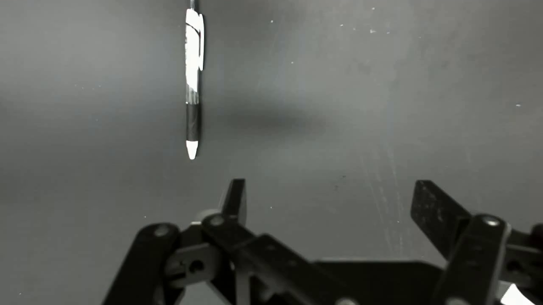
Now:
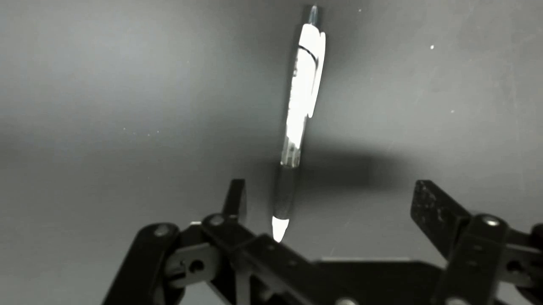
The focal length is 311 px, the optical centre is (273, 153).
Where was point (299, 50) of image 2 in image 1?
[186, 26]
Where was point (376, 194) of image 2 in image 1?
[254, 121]
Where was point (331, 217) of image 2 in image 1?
[226, 140]
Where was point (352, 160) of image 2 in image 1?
[234, 99]
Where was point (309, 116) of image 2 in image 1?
[201, 69]
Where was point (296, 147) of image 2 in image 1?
[194, 91]
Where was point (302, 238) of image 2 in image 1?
[209, 156]
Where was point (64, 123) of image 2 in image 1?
[29, 83]
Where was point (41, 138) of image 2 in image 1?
[13, 95]
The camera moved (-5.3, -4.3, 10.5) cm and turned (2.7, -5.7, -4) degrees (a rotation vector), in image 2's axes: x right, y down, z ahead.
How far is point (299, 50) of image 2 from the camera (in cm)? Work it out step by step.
In image 1: (186, 26)
Lens distortion: small
With the camera's turn undone = (186, 26) rotated by (-2.7, 5.7, 4) degrees = (228, 41)
Parallax in x = 228 − 299 = -71 px
Pixels from centre = 228 − 273 = -45 px
Depth = (focal length × move right − pixels from centre × move ahead) ÷ parallax = (311 × (-5.3) − (-45) × 10.5) ÷ (-71) = (-1648.3 − (-472.5)) ÷ (-71) = -1175.8 ÷ (-71) = 16.6 cm
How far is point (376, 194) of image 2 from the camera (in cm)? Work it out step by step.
In image 1: (254, 121)
Lens distortion: small
With the camera's turn undone = (254, 121) rotated by (-2.7, 5.7, 4) degrees = (287, 136)
Parallax in x = 287 − 376 = -89 px
Pixels from centre = 287 − 273 = 14 px
Depth = (focal length × move right − pixels from centre × move ahead) ÷ parallax = (311 × (-5.3) − 14 × 10.5) ÷ (-89) = (-1648.3 − 147) ÷ (-89) = -1795.3 ÷ (-89) = 20.2 cm
